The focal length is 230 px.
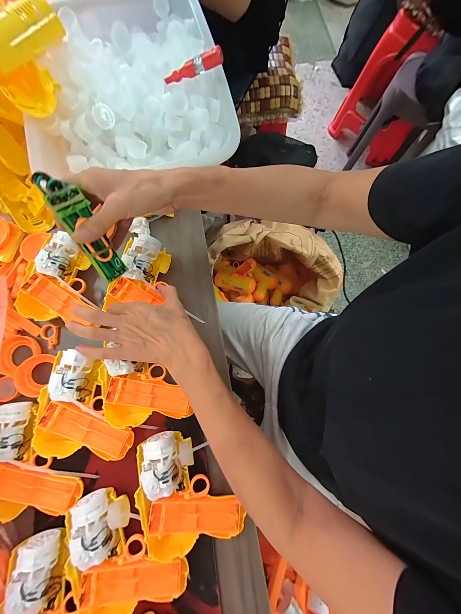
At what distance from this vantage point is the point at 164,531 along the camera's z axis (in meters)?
0.27

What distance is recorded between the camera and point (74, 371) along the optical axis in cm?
30.7

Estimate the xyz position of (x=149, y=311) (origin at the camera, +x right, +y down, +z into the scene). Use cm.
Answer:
(-10.1, 0.5, 28.4)

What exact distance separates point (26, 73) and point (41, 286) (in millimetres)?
302

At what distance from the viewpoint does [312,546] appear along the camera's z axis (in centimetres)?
19.2

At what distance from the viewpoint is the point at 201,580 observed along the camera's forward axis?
0.29 meters

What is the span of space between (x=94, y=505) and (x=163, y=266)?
321 mm

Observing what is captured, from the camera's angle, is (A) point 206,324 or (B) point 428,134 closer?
(A) point 206,324

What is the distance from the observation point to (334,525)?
0.645 ft

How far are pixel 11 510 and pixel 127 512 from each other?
0.15 m

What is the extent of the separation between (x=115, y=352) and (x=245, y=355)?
0.954 feet

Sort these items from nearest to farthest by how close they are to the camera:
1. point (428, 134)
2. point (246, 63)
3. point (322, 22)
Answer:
point (246, 63) < point (428, 134) < point (322, 22)

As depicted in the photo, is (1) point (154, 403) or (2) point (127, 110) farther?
(2) point (127, 110)

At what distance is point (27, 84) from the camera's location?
1.063 ft

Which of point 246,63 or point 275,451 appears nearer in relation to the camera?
point 275,451

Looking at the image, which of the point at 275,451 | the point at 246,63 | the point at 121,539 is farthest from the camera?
the point at 246,63

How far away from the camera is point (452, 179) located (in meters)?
0.18

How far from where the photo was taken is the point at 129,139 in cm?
35.4

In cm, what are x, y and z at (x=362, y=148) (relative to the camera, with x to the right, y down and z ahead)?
(58.1, -69.9, 100.2)

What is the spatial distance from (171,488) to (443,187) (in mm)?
413

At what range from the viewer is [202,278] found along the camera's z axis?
0.38 m

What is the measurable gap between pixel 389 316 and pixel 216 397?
224 mm

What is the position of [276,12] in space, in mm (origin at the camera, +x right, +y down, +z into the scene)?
(134, -858, 662)
